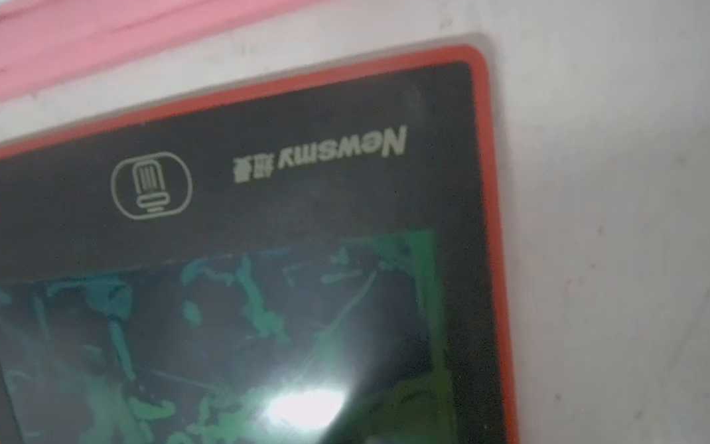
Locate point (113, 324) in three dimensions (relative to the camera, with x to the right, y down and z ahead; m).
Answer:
(-0.055, 0.022, 0.101)

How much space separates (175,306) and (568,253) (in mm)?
79

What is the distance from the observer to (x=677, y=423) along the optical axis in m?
0.073

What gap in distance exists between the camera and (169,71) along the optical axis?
0.300 feet

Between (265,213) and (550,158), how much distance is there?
0.052 m

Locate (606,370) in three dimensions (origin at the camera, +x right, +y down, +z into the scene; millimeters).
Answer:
(44, 25, 75)

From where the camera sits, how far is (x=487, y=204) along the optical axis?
79 mm

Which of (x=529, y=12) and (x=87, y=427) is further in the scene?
(x=87, y=427)

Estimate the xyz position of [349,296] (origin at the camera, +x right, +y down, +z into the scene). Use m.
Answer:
(-0.001, 0.014, 0.085)

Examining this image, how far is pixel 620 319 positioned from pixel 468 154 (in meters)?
0.037

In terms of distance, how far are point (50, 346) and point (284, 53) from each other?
86mm

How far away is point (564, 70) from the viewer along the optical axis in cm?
7.4

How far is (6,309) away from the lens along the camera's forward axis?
109 millimetres

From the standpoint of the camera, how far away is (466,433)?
0.082 metres

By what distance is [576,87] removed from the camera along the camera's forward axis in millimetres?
73

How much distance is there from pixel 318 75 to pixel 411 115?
1.8 centimetres

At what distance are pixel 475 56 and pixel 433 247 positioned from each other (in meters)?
0.030

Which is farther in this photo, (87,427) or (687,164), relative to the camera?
(87,427)

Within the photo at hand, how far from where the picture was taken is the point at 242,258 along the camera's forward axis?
90 millimetres

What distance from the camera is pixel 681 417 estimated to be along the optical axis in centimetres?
7.3
